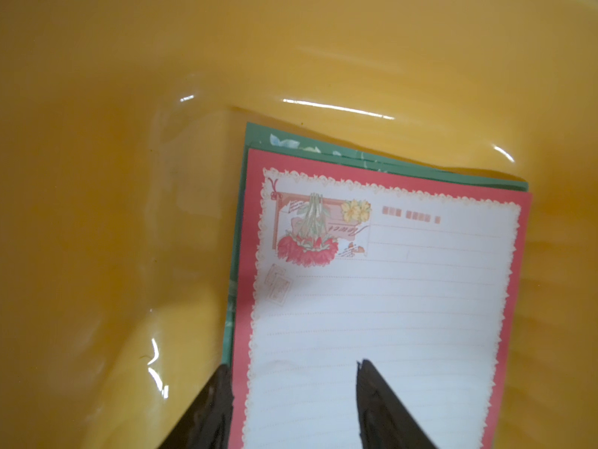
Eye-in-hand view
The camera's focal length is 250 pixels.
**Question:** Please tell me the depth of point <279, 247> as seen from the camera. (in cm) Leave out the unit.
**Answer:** 11.9

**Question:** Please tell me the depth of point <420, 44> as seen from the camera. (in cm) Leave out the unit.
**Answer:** 9.5

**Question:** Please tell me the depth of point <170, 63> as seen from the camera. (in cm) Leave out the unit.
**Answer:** 9.3

